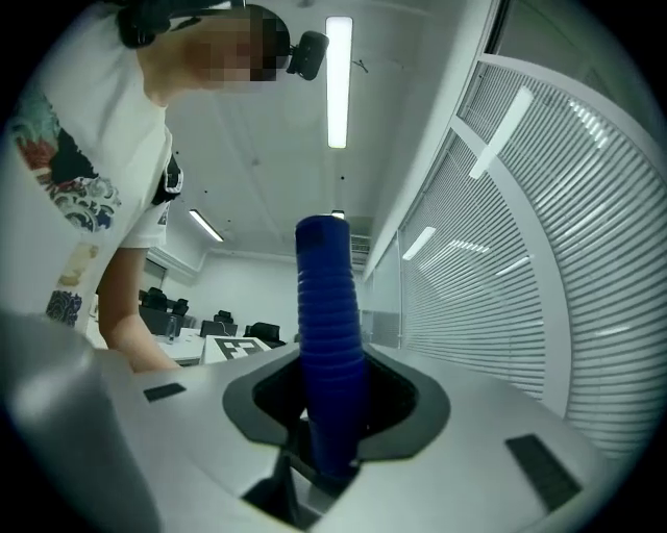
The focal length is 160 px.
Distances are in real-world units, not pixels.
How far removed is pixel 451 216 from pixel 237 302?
5259 mm

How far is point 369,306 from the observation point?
131.12 inches

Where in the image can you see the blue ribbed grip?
(328, 313)

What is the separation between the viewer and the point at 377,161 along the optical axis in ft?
7.491

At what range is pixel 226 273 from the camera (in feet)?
14.855

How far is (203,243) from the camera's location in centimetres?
429.8

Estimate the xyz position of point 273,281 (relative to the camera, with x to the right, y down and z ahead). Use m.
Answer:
(-1.969, 0.554, 4.643)

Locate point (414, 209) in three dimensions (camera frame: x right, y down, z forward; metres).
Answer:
(0.807, -0.566, 1.492)

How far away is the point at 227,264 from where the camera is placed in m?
4.655

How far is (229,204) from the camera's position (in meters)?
3.240

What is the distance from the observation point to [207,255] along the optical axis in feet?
15.205

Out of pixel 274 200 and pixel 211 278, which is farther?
pixel 211 278

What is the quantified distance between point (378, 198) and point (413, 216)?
1592 millimetres

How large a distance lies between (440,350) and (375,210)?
295.7 cm

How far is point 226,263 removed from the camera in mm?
4654

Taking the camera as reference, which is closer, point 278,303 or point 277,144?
point 277,144

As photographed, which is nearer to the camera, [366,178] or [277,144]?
[277,144]

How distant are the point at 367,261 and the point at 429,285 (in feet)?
10.082
